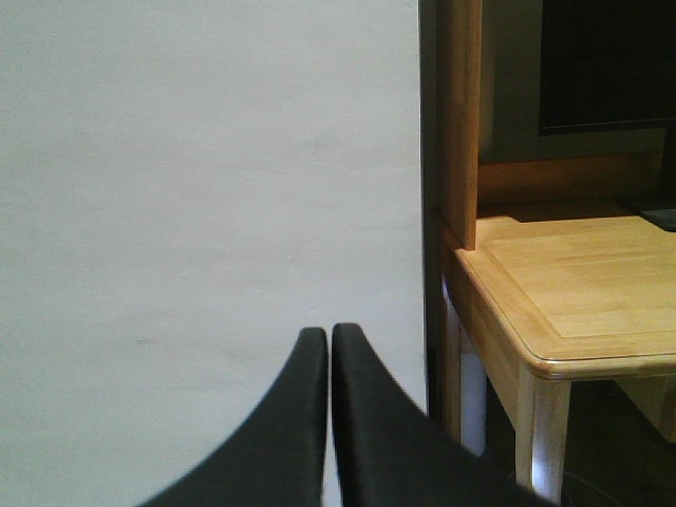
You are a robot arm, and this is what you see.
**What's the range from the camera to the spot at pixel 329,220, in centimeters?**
Approx. 78.8 centimeters.

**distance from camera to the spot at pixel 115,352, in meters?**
Approx. 0.870 meters.

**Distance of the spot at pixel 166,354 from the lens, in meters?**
Approx. 0.870 meters.

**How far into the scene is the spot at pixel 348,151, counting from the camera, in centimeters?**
Approx. 75.2 centimeters.

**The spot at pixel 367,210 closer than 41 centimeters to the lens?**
Nope.

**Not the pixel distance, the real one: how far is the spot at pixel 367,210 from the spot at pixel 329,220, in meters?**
Approx. 0.059 meters.

